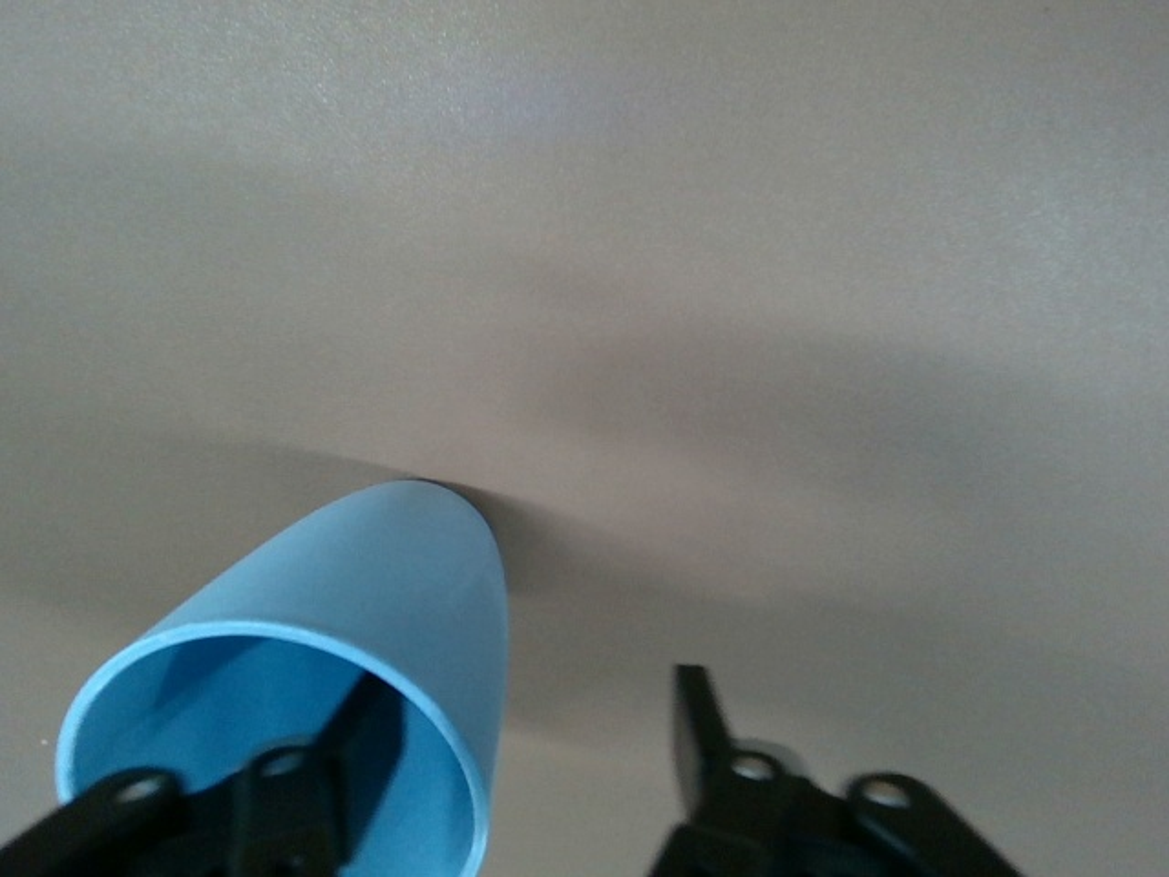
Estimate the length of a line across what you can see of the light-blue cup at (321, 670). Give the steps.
Physical span ≈ 6.9 cm
Edges: (129, 646), (503, 693)
Span in the image = sqrt((503 - 129)^2 + (693 - 646)^2) = 377 px
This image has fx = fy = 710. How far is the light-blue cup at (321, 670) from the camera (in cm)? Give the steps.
Depth = focal length * physical span / span in the image = 710 * 6.9 / 377 = 13.0 cm
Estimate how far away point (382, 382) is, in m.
0.21
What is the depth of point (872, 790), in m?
0.10
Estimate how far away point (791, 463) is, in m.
0.21
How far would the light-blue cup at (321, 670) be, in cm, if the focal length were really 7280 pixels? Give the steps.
Depth = focal length * physical span / span in the image = 7280 * 6.9 / 377 = 133.2 cm
